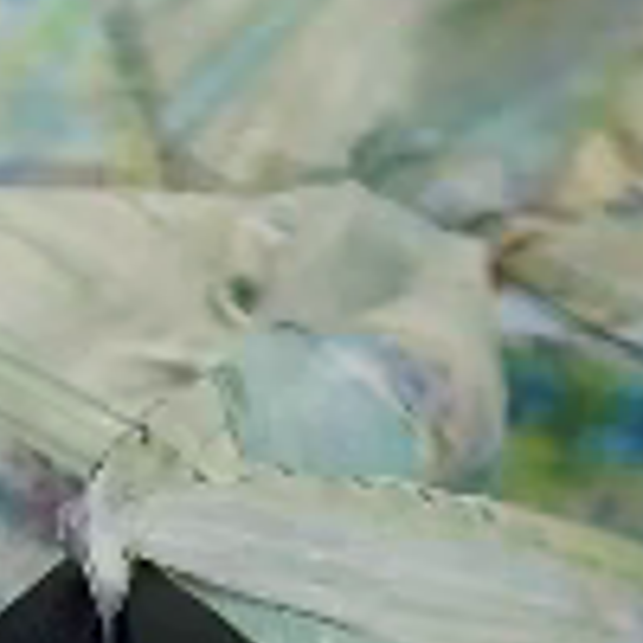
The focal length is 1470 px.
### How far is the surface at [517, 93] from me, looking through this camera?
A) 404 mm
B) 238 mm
A

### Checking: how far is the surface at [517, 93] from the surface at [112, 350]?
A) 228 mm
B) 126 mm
B

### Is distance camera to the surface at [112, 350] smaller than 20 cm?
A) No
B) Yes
A

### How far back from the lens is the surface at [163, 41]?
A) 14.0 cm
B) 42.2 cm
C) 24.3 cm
B

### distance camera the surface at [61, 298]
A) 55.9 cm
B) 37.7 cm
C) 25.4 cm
B

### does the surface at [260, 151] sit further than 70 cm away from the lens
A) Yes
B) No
B

